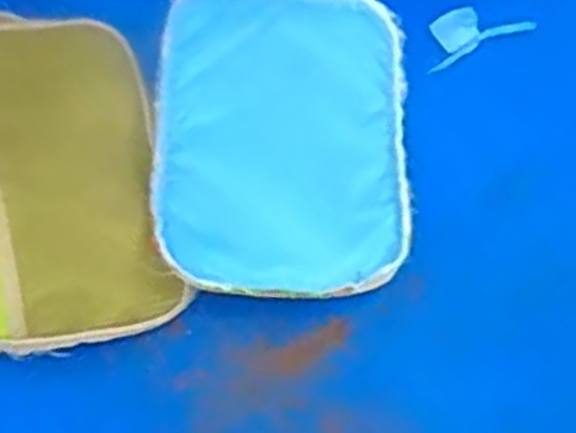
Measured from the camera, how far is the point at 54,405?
49.6 centimetres

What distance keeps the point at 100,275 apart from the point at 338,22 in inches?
8.53

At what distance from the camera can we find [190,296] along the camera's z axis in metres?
0.51

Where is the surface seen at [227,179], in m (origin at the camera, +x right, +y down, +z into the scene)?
(-0.035, -0.021, 0.532)

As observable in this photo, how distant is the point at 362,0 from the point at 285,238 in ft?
0.54

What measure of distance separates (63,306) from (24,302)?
2.0 cm

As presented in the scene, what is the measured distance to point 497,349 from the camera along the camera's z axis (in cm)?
53.6

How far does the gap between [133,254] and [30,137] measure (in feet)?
0.28

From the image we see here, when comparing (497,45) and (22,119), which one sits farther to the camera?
(497,45)

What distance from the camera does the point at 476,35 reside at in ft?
1.94

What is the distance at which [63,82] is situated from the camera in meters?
0.52

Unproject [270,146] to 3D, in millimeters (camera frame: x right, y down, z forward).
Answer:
(-10, -41, 545)

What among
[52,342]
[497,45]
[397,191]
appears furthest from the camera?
[497,45]

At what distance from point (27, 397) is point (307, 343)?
156 mm

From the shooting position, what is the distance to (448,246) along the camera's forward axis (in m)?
0.55

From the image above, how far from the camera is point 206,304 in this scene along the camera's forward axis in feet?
1.71

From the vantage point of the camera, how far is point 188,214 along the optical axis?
0.52 meters

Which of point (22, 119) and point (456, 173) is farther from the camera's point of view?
point (456, 173)

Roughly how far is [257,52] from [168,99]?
0.209ft

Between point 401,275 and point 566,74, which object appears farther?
point 566,74

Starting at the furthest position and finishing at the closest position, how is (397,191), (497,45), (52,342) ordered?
1. (497,45)
2. (397,191)
3. (52,342)

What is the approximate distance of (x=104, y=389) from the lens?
500 millimetres

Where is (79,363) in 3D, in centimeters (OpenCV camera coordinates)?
(-11.3, 8.0, 49.9)
